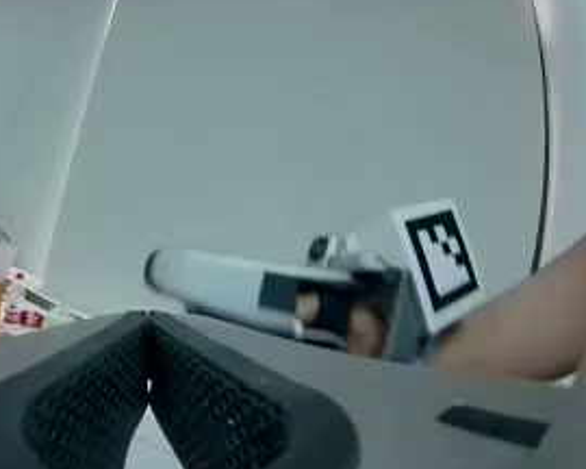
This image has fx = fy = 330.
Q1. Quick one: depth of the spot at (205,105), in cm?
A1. 107.1cm.

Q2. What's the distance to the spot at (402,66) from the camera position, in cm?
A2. 108.7cm.

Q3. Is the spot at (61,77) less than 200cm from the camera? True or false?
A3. True.

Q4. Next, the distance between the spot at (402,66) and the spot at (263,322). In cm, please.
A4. 117.0cm.

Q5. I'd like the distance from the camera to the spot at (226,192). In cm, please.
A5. 109.0cm.

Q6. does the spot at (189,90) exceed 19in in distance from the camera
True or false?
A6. True.

